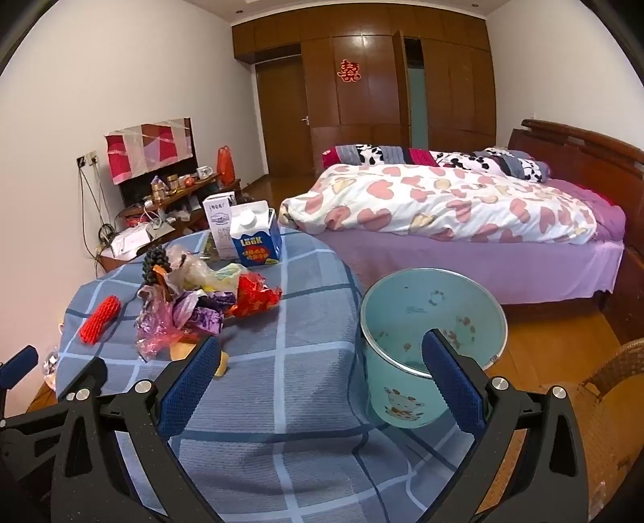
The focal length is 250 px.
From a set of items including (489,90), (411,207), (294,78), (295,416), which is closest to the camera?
(295,416)

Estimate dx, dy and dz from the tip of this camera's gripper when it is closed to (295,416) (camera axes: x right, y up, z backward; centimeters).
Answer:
(-2.3, -10.5, -7.0)

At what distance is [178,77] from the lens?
164.2cm

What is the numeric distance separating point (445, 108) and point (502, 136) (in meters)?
0.91

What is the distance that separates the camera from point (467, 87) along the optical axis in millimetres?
2285

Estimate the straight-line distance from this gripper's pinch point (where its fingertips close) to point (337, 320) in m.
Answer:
0.18

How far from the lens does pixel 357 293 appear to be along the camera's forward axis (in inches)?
14.16

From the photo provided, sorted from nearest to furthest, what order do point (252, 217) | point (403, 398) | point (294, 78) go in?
point (403, 398), point (252, 217), point (294, 78)

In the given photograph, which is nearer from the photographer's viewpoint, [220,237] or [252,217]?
[252,217]

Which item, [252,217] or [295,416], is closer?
[295,416]

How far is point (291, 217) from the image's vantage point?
87.1 centimetres

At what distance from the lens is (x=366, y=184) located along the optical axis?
0.88 metres

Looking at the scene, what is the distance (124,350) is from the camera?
0.28 m

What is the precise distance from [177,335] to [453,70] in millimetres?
3882

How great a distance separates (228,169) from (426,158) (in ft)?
5.44

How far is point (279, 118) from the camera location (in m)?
3.49

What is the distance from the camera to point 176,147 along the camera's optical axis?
1.66 metres

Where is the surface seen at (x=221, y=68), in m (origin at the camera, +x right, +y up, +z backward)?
(-1.267, 2.543, -2.300)

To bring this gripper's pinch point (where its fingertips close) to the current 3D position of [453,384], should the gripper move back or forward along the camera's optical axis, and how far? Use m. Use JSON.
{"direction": "back", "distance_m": 0.057}

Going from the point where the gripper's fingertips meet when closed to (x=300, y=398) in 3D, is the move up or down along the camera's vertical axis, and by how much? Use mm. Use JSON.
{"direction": "down", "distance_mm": 93}

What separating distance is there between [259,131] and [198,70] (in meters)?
1.79

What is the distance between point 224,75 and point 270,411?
3.63 metres

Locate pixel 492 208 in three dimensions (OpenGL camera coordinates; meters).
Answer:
(0.626, 0.199, -0.722)

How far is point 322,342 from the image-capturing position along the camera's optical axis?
0.28m

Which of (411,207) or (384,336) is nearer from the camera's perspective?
(384,336)

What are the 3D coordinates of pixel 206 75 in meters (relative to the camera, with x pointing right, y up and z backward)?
(-1.310, 2.215, -2.060)

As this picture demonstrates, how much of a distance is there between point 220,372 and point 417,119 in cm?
355.7
